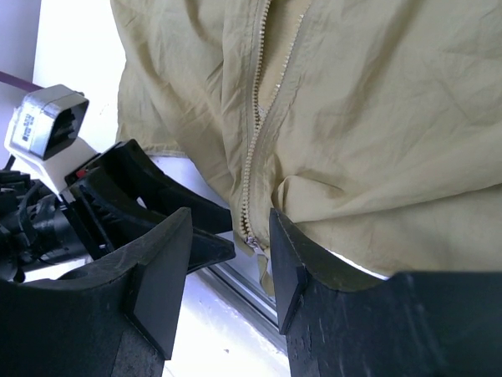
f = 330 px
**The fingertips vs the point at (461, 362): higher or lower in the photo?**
higher

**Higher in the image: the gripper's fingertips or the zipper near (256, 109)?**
the zipper near (256, 109)

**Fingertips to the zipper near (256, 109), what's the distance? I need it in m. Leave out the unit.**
0.163

